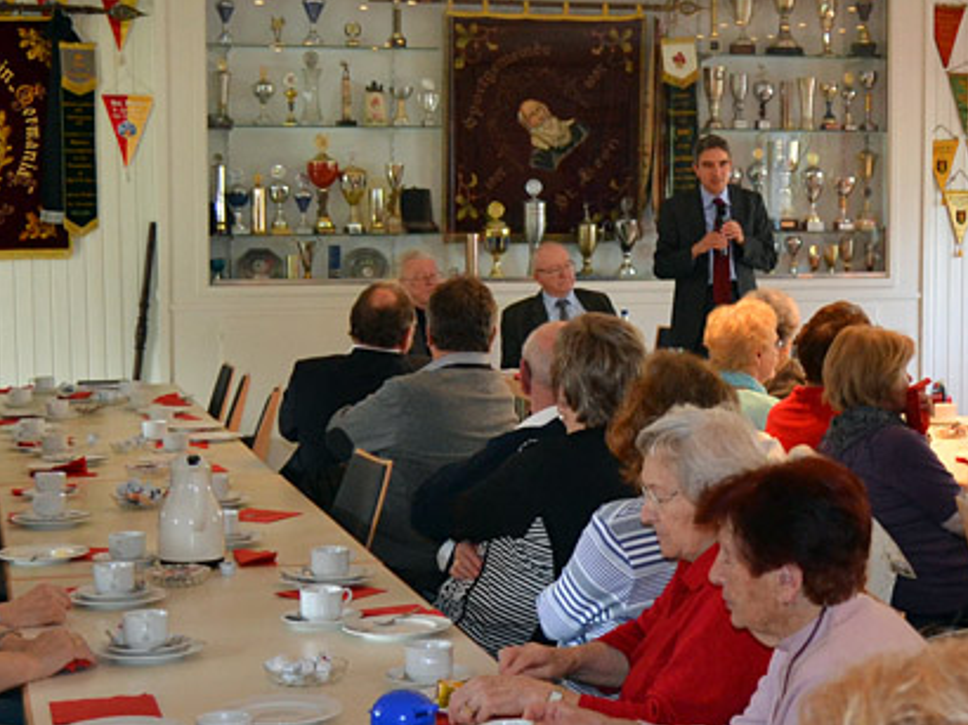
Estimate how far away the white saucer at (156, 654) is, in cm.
395.3
